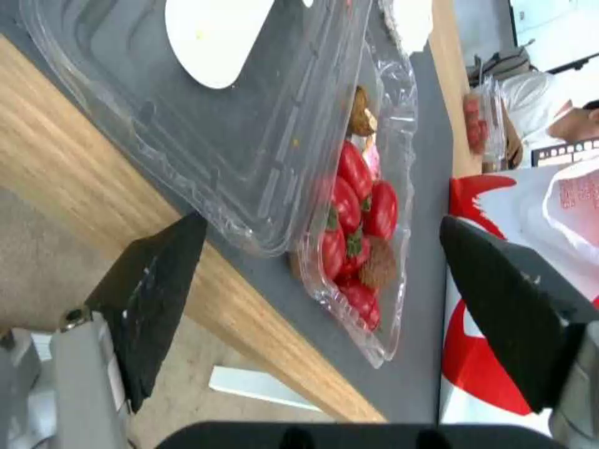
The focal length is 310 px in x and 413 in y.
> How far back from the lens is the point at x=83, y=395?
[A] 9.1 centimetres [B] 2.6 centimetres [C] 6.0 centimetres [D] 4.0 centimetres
C
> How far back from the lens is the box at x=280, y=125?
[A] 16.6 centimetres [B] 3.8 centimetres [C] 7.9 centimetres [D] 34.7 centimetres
A
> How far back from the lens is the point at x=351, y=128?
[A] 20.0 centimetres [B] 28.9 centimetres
A
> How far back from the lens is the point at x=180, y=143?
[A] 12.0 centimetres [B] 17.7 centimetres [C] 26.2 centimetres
A
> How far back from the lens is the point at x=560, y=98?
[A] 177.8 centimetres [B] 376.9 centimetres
A
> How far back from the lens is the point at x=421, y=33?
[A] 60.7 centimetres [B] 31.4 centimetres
B
